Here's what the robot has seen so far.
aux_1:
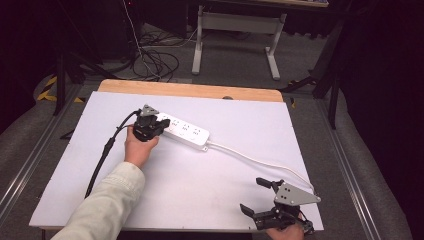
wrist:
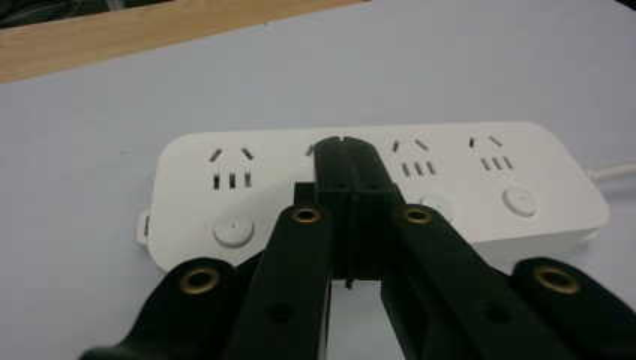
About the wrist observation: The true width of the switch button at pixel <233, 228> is 1.4 centimeters.
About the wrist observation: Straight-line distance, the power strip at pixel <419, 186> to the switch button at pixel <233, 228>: 8.3 centimeters.
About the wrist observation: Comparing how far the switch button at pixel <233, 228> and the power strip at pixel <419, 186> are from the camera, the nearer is the switch button.
